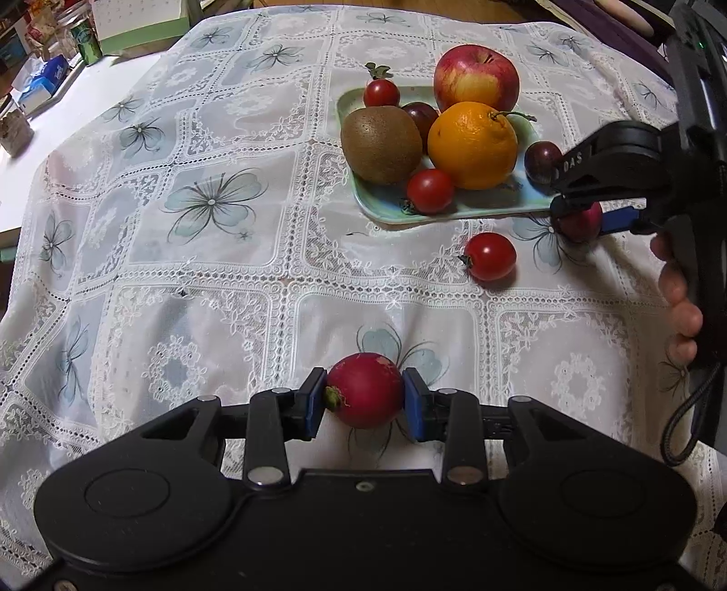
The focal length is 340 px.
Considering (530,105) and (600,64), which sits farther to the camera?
(600,64)

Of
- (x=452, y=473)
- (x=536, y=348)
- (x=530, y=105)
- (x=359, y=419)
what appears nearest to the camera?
(x=452, y=473)

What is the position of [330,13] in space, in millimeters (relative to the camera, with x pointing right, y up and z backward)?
(-58, 441, -392)

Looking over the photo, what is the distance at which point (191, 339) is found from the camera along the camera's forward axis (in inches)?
7.34

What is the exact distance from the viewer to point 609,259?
23.5cm

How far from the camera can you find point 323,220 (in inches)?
9.08

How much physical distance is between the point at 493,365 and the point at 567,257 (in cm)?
11.3

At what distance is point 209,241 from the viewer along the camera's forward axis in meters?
0.210

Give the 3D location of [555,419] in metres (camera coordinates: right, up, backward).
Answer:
(0.052, -0.034, -0.079)

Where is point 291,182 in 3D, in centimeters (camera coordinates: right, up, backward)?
(-5.6, 8.5, -23.8)

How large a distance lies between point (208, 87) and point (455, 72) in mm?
278

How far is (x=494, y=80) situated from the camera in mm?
215

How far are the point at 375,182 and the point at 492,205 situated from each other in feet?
0.313

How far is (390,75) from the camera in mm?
297

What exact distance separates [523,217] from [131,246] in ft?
1.006

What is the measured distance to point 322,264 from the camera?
0.700 ft

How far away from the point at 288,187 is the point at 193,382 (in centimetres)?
15.0

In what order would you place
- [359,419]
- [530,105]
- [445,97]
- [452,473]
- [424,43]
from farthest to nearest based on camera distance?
1. [424,43]
2. [530,105]
3. [445,97]
4. [359,419]
5. [452,473]

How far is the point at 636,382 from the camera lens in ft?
0.644

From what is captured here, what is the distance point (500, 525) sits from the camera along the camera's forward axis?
46 mm

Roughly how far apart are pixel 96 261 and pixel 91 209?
11.6 cm

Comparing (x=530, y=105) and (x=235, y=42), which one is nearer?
(x=530, y=105)

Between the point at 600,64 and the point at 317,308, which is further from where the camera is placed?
the point at 600,64
